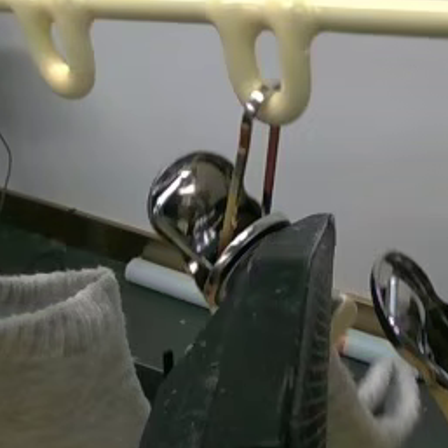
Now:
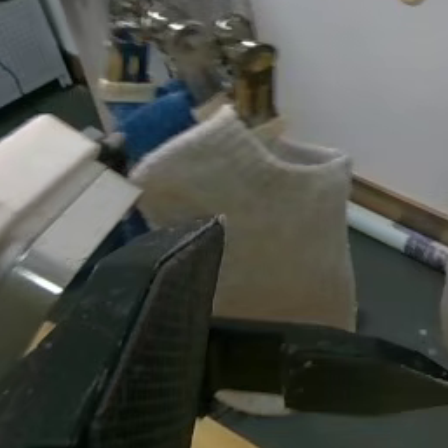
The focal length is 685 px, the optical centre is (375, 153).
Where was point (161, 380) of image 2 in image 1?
on the gripper
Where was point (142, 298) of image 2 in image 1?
on the gripper
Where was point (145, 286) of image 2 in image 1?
on the gripper
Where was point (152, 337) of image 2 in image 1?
on the gripper
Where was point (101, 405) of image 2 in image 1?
on the gripper
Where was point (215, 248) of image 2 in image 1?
on the gripper
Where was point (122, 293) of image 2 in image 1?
on the gripper
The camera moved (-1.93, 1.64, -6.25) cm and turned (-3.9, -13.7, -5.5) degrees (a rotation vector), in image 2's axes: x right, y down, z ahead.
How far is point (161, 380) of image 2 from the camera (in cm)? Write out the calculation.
Same point in image 1: it moves with the camera, so can't triangulate
Depth ≈ 7.5 cm
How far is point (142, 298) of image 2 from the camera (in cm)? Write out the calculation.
Same point in image 1: it moves with the camera, so can't triangulate
Depth ≈ 7.4 cm
